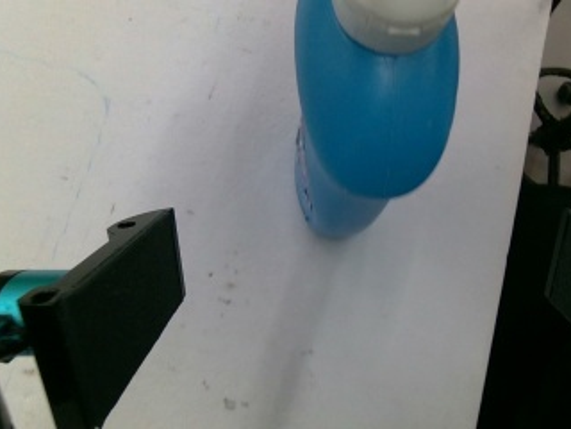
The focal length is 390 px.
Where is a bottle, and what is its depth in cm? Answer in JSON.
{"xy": [375, 45], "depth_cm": 9.9}
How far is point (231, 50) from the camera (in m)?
0.285
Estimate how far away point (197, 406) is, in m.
0.247
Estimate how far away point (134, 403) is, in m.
0.244
